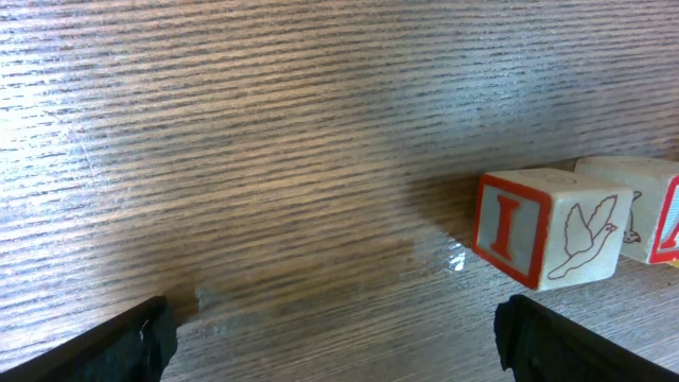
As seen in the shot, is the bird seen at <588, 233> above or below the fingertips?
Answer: above
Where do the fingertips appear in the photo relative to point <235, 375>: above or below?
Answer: above
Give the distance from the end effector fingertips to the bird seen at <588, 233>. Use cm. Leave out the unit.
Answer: 7.4
